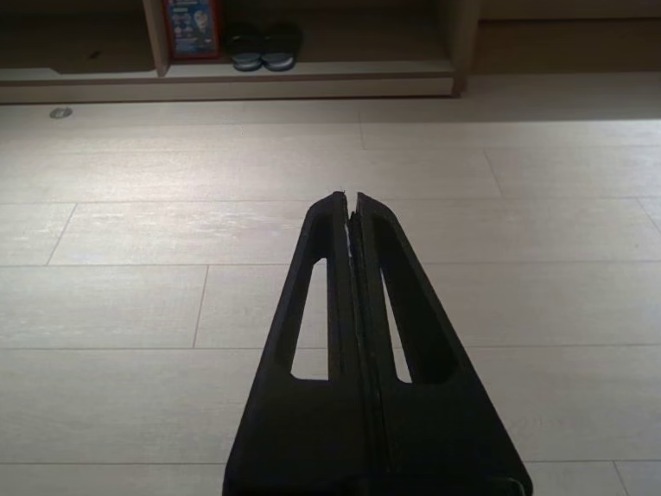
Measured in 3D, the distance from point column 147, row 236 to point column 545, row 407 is 2.6 feet.
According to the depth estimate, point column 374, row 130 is 4.7 feet from the camera.
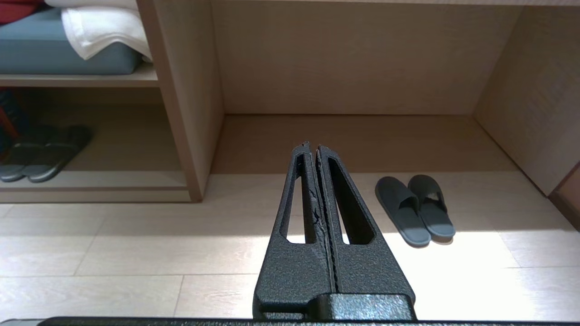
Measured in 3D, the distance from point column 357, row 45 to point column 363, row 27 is 0.2 feet.
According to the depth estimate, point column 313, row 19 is 3.6 feet from the camera.
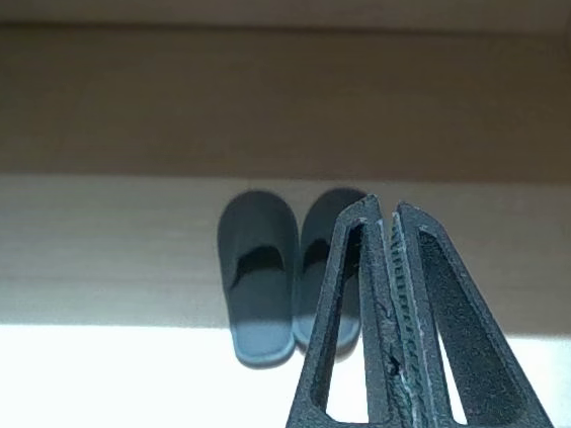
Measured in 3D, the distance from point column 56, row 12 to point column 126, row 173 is 1.4 feet.
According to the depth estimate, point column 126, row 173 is 3.4 feet from the camera.
